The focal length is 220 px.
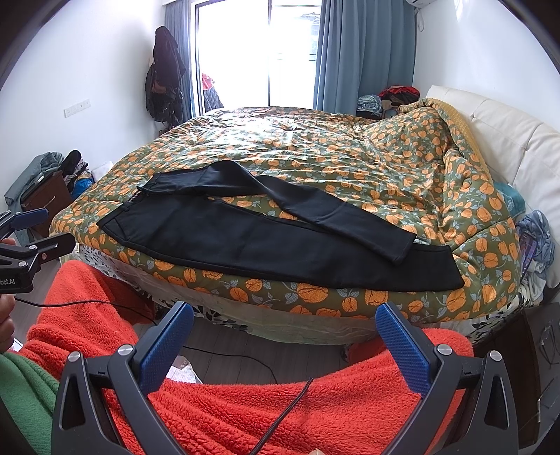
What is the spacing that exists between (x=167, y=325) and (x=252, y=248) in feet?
1.136

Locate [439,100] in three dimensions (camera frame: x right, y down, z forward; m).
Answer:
(0.898, -0.812, 0.795)

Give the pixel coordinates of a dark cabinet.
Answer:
[46,196]

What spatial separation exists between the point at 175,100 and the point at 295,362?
9.499 feet

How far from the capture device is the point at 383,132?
3.385 feet

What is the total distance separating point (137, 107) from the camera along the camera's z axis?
1.790 metres

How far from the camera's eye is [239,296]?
15.69 inches

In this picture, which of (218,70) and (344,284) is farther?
(218,70)

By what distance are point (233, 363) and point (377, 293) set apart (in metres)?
0.586

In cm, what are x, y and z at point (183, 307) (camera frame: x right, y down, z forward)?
(-5.6, 3.7, 10.8)

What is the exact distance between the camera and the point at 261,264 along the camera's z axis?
1.318 feet

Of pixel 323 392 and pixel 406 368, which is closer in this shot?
pixel 406 368

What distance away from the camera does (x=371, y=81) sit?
184.6cm

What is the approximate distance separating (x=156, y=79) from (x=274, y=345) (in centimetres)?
288.2

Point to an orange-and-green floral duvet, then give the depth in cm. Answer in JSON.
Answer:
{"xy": [350, 158], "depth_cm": 83.8}

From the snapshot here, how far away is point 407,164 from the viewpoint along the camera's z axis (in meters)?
0.837

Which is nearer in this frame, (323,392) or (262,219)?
(323,392)

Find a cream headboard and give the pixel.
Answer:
(507,140)

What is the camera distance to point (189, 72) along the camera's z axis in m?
2.023

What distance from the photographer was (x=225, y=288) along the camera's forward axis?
1.304ft
